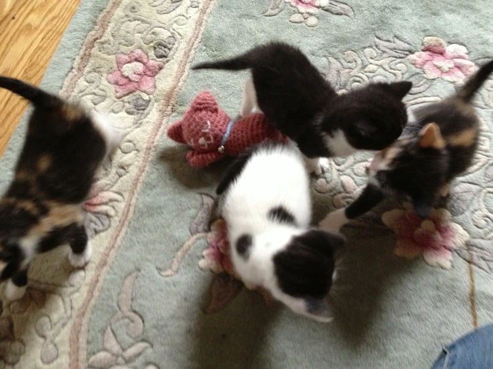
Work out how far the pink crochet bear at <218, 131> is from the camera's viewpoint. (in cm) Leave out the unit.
72.3

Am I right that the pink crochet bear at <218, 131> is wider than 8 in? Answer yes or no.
No

